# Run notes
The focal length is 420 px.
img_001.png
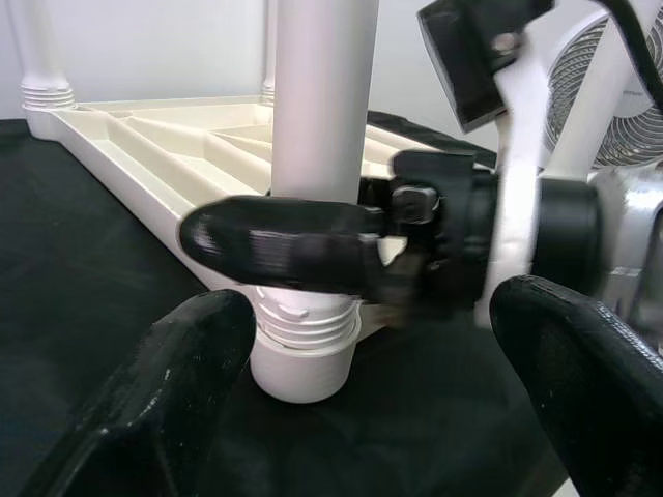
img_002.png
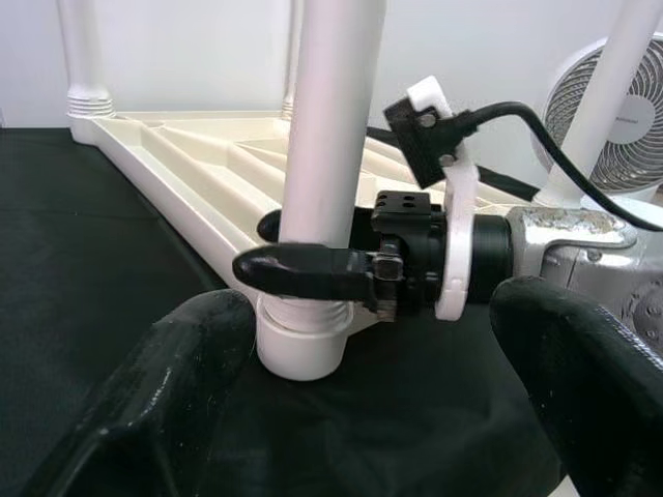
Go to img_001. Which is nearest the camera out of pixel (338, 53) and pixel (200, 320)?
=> pixel (200, 320)
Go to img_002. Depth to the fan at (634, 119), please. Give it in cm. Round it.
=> roughly 42 centimetres
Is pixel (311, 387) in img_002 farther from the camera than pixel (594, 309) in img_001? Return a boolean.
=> true
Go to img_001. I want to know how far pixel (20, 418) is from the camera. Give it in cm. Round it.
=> roughly 15 centimetres
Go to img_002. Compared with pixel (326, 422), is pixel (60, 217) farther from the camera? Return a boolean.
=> true
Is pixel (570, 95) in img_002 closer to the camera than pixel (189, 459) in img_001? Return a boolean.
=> false
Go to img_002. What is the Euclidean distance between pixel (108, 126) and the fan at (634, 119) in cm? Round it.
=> roughly 55 centimetres
